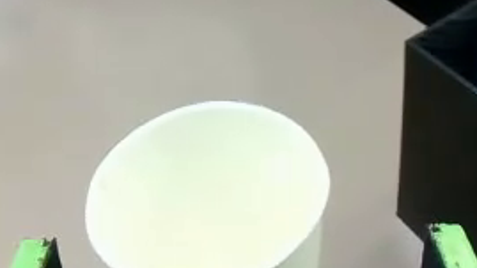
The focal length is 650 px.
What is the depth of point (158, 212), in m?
0.270
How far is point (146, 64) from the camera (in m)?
0.554
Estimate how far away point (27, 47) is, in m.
0.609
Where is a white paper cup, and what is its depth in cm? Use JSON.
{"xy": [206, 203], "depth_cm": 28.2}
